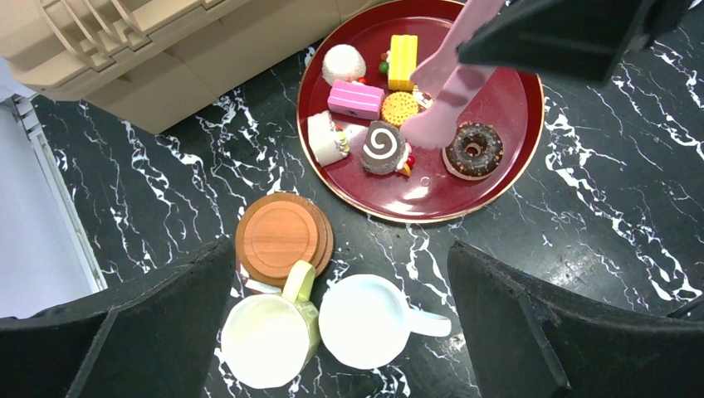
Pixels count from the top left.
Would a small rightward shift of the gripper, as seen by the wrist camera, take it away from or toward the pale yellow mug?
away from
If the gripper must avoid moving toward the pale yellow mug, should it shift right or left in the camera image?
right
